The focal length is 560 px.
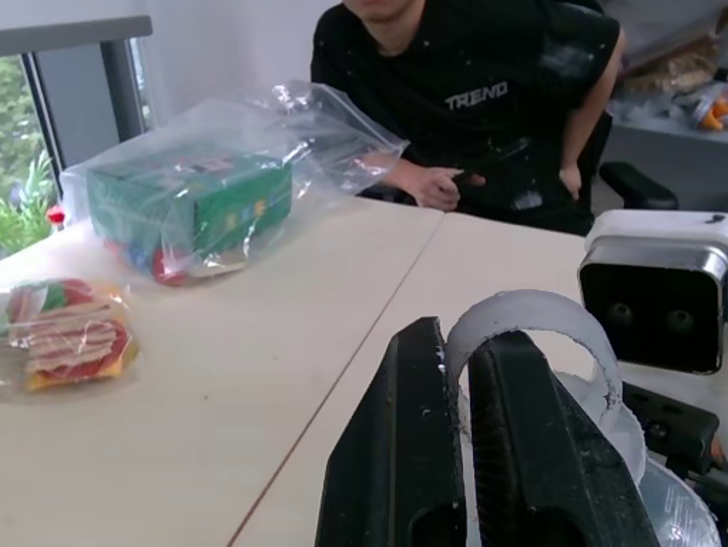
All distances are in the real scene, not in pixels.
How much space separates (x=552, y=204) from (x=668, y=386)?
0.883 meters

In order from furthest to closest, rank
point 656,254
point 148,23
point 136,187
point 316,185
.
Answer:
point 148,23 > point 316,185 > point 136,187 > point 656,254

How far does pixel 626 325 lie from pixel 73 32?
967mm

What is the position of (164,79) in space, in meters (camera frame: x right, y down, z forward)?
(-0.359, -0.351, 1.043)

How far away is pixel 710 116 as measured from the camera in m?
1.285

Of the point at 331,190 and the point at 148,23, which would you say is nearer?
the point at 331,190

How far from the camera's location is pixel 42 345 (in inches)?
16.83

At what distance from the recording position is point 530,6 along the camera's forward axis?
0.906 meters

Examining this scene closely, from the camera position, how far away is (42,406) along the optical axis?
0.406 metres

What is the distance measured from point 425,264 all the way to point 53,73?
0.815m

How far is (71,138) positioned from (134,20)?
0.252 meters

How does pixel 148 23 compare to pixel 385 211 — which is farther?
pixel 148 23

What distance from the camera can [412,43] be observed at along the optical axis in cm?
94.3

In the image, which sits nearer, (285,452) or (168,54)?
(285,452)

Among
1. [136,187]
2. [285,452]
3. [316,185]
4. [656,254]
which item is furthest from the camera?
[316,185]

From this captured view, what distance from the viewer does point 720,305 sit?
153 mm

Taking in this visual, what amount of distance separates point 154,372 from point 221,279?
14.3 centimetres

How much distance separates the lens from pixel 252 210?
612mm

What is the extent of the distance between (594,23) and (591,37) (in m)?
0.024

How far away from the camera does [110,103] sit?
101.2 cm

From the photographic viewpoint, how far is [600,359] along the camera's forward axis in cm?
9.0

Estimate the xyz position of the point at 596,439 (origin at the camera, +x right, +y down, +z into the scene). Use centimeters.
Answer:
(2.9, 2.1, 6.7)

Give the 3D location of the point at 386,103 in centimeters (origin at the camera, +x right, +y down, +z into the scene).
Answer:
(4.1, -29.9, 99.8)
